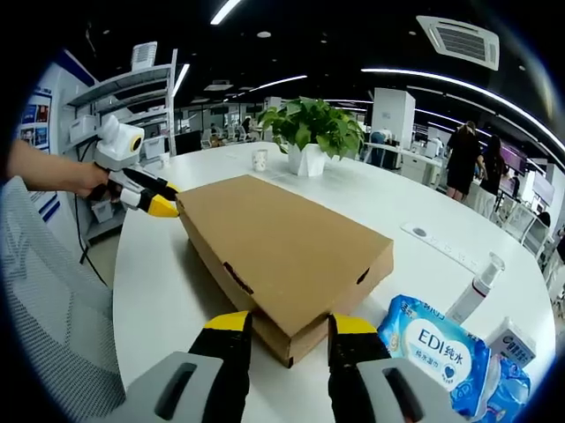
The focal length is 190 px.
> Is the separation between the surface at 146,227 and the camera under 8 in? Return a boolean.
False
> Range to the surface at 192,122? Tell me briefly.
The depth of the surface at 192,122 is 5257 mm.
